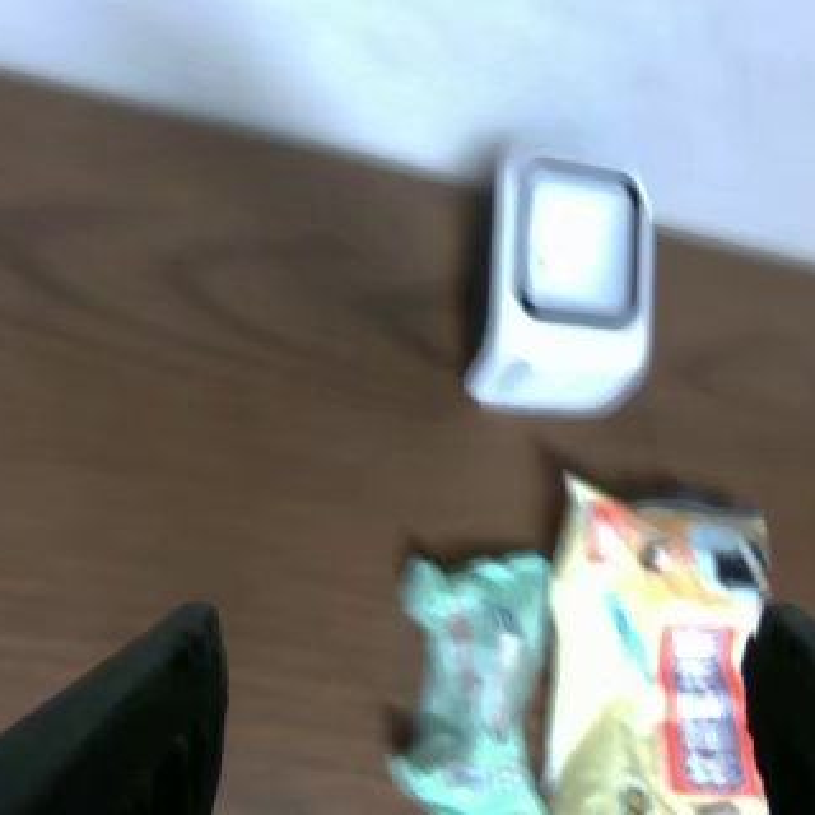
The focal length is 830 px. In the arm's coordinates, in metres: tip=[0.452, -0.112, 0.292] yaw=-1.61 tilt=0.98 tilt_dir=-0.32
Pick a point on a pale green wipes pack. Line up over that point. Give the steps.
Pale green wipes pack: pixel (477, 607)
Spot straight below the gripper: (198, 739)
Error right in the picture ≈ 0.109 m
Error up in the picture ≈ 0.056 m
Picture right, in the arm's axes = (cos(yaw), sin(yaw)) = (cos(-1.61), sin(-1.61)) = (-0.039, -0.999)
Picture up, in the arm's axes = (-sin(yaw), cos(yaw)) = (0.999, -0.039)
Move = error right × picture right + error up × picture up = 0.109 × (-0.039, -0.999) + 0.056 × (0.999, -0.039) = (0.052, -0.111) m
New position = tip + move = (0.452, -0.112) + (0.052, -0.111) = (0.504, -0.223) m
Distance to move = √(0.052² + (-0.111)²) = 0.123 m
Already lined up (within 0.02 m)? 0.123 ≥ 0.02, so no
